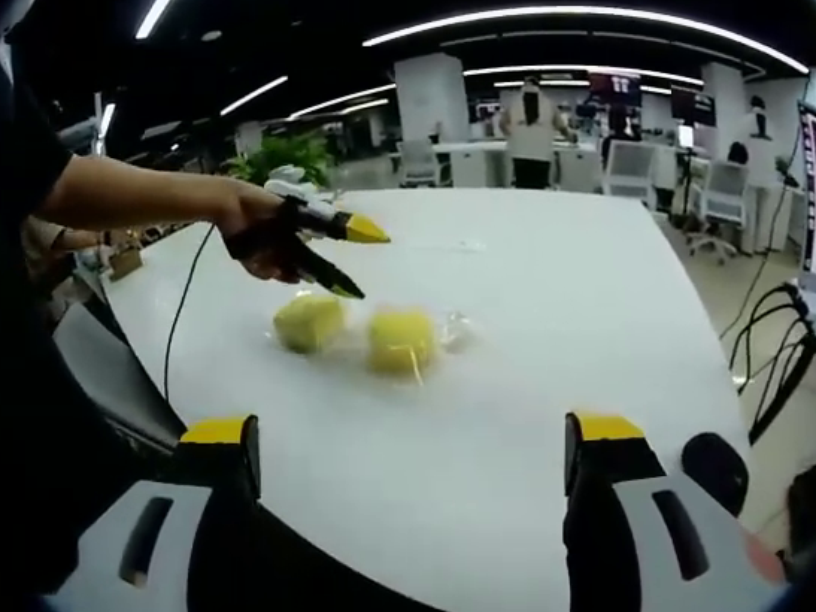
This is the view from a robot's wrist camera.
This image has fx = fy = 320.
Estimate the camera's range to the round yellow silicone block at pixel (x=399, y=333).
Around 366 mm.
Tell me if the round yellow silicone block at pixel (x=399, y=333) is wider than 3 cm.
yes
